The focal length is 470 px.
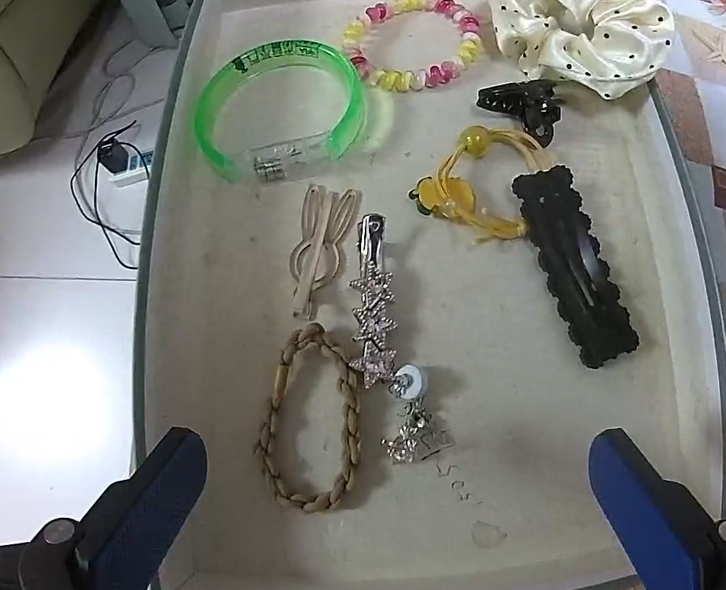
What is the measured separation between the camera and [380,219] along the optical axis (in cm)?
17.4

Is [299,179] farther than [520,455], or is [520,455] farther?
[299,179]

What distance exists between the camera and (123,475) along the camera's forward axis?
2.358ft

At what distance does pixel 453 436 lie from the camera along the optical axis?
0.534ft

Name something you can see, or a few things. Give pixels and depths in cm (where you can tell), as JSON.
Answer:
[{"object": "yellow hair tie", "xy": [465, 195]}, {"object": "dotted cream scrunchie", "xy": [579, 11], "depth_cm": 16.7}, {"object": "black scalloped clip", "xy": [575, 269], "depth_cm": 16.6}, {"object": "shallow grey tray", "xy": [180, 204], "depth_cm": 17.8}, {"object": "pink-yellow bead bracelet", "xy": [416, 41]}, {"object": "braided band", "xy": [309, 417]}]

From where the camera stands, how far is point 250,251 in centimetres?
18.5

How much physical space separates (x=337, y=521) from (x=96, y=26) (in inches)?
54.26

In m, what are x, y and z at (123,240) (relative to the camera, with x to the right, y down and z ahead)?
(-0.464, -0.104, 0.820)

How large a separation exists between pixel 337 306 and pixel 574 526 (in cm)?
12.6

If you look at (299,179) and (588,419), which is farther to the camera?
(299,179)

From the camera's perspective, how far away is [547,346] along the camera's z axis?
169mm

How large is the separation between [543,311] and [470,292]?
0.098ft

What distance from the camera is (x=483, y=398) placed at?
165 millimetres

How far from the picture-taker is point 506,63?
0.20 meters

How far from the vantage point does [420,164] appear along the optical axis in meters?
0.19

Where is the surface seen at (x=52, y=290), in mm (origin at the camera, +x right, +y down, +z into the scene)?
(-641, -11, 812)

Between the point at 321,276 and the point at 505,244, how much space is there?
0.07 m
